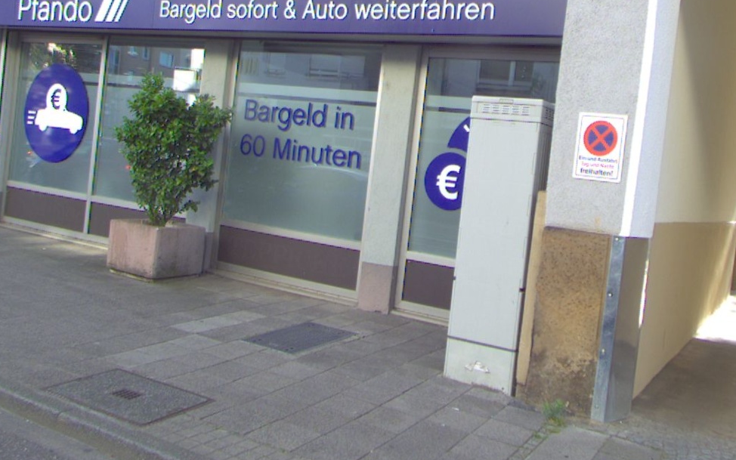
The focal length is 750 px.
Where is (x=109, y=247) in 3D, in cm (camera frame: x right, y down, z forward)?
(-254, 16, 753)

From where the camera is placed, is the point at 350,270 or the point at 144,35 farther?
the point at 144,35

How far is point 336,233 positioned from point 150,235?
5.80 ft

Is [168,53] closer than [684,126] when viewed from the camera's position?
No

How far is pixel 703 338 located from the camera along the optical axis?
7.95 meters

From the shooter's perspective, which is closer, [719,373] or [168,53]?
[719,373]

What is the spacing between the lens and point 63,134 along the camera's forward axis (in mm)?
9386

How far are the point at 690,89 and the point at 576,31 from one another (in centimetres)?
178

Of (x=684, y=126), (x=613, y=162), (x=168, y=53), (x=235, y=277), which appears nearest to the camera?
(x=613, y=162)

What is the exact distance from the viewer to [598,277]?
451 centimetres

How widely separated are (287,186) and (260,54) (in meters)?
1.46

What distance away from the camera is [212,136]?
738cm

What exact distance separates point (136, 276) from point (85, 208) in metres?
2.26

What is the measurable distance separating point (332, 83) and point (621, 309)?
6483mm

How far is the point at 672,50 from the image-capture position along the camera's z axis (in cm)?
455

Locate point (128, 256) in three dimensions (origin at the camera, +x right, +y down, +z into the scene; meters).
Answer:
(-2.32, 0.24, 7.39)

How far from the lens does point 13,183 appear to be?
9.86m

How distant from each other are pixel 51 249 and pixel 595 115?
657cm

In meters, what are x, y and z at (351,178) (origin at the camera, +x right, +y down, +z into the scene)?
(-0.15, -0.49, 7.23)

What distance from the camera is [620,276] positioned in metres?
4.46

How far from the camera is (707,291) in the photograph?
28.2ft

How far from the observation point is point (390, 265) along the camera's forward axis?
272 inches

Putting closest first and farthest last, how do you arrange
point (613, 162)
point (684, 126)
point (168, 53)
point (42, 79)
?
point (613, 162) < point (684, 126) < point (42, 79) < point (168, 53)
